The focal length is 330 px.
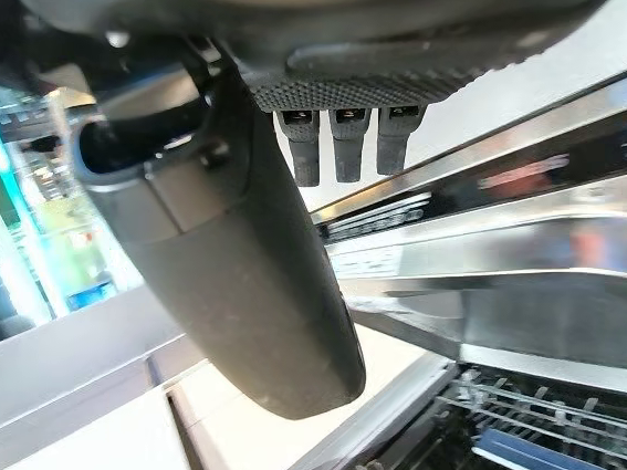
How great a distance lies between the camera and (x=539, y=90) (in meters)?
0.171

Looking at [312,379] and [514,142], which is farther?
[514,142]

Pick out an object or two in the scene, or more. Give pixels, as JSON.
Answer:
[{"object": "inner rack", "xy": [565, 436]}]

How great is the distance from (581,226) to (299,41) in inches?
6.41

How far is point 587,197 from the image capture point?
15.1cm

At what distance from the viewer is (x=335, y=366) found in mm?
91

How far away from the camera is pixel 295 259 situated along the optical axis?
75mm

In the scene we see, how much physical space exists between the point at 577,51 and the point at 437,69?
153mm

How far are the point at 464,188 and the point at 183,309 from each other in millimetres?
178

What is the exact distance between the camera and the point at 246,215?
0.065 metres

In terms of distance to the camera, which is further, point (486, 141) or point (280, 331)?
point (486, 141)

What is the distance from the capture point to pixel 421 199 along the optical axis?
22.7 centimetres

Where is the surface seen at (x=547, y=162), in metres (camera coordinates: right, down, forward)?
(0.115, -0.036, 0.163)

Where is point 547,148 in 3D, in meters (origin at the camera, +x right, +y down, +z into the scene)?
(0.115, -0.042, 0.163)

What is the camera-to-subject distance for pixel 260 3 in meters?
0.048

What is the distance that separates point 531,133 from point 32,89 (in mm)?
196

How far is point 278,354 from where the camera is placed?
0.081 m
